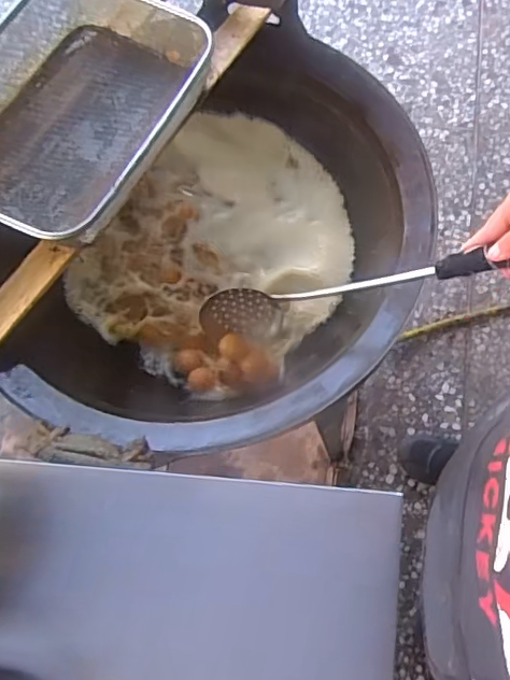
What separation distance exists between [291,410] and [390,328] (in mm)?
147

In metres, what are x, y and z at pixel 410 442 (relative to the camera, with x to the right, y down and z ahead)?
(0.338, 0.220, 1.273)

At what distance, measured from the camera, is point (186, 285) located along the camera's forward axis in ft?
3.002

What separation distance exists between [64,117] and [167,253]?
0.233 meters

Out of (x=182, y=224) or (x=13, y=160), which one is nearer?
(x=13, y=160)

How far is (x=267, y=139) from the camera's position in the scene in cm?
93.7

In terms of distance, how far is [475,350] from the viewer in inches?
52.43

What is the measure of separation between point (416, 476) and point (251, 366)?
2.049 feet

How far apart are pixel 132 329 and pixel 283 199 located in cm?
29.8

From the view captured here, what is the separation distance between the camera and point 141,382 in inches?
34.01

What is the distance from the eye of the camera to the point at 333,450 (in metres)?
1.318

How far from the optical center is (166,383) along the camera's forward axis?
88.0 centimetres

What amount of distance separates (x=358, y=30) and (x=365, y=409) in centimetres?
108.6

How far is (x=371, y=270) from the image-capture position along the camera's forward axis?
0.835m

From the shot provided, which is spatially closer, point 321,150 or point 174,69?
point 174,69

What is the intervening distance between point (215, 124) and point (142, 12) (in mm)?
201

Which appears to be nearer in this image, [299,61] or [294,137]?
[299,61]

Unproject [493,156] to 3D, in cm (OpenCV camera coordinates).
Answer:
(62.1, -47.8, 145.8)

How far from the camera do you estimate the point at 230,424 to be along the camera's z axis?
2.267ft

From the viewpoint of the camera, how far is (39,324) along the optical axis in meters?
0.913

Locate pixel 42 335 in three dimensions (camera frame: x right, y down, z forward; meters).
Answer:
(-0.292, -0.010, 0.902)
